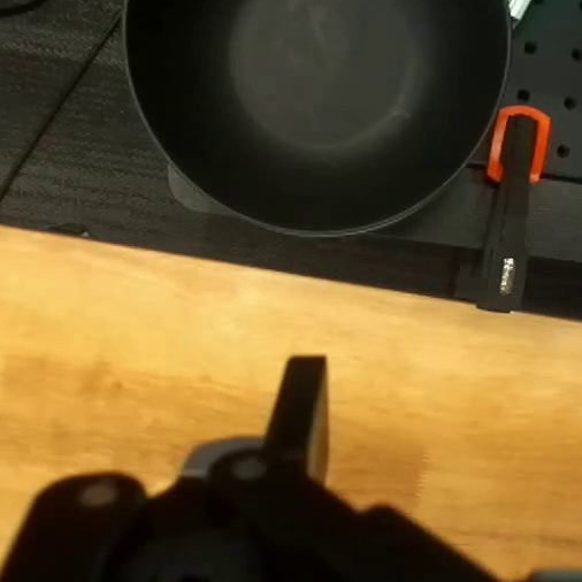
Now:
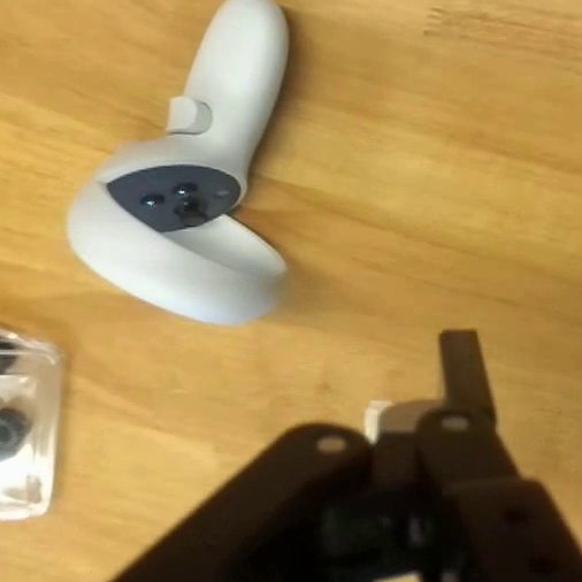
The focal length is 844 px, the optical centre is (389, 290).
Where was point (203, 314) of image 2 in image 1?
out of view
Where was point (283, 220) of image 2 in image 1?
out of view
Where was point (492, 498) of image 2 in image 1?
on the gripper
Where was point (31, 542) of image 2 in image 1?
out of view
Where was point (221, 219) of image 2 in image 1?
out of view
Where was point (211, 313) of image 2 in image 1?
out of view
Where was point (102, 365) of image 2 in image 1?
out of view
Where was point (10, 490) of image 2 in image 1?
out of view
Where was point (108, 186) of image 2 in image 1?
out of view
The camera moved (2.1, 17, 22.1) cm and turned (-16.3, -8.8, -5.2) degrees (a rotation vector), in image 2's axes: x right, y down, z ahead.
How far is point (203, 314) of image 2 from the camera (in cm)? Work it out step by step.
Same point in image 1: out of view, so can't triangulate
Estimated depth ≈ 33.4 cm
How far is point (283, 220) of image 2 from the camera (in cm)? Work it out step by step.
Same point in image 1: out of view, so can't triangulate
Estimated depth ≈ 40.5 cm
